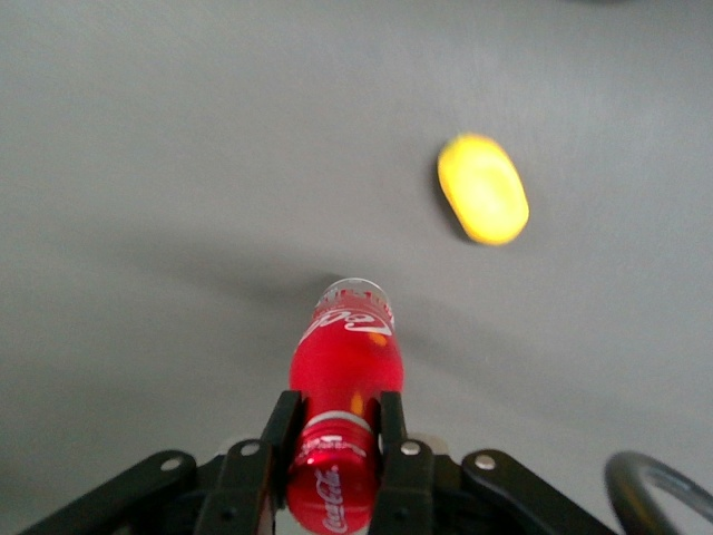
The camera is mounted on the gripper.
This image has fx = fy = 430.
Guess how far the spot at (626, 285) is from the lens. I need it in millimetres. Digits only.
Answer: 349
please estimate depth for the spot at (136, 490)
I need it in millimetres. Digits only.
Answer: 96
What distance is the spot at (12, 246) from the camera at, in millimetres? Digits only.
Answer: 360
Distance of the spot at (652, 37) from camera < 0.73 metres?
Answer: yes
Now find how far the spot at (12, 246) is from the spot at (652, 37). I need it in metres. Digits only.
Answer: 0.53
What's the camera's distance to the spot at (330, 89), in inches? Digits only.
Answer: 13
